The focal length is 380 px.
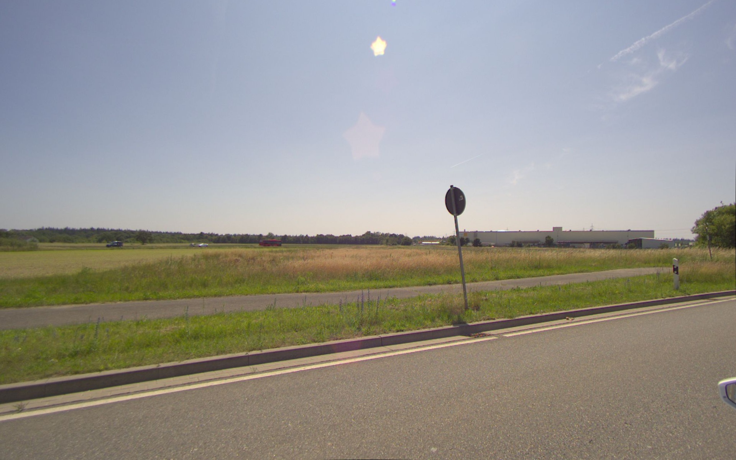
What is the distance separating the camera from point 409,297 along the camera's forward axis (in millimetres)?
9455

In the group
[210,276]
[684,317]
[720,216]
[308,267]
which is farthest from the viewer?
[720,216]

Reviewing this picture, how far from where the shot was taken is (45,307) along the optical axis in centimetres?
786

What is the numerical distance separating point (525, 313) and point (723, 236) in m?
43.0

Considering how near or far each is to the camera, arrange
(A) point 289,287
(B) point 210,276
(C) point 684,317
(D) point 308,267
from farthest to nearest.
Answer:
(D) point 308,267 → (B) point 210,276 → (A) point 289,287 → (C) point 684,317

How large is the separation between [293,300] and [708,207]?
4789 cm

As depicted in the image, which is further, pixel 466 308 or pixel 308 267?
pixel 308 267

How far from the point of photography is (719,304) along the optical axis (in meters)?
9.45

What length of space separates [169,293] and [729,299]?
15.3 meters

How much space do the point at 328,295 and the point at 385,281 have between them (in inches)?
142

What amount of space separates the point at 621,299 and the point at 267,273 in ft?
35.3

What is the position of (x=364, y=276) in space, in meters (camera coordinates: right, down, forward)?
(-0.24, 1.66, 14.81)

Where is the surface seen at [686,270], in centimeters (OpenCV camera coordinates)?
(1299, 150, 1553)

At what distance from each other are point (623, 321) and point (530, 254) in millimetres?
15647

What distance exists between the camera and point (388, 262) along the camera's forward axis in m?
16.4

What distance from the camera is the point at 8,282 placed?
10030 millimetres

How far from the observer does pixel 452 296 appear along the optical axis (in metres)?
8.17

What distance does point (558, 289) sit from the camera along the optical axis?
1031cm

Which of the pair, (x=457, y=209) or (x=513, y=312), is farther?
(x=457, y=209)

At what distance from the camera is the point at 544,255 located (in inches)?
895

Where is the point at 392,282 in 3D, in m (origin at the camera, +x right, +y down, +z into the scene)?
(0.79, 1.74, 13.63)

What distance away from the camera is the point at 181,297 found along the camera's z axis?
9.41 metres

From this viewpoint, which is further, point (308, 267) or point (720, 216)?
point (720, 216)
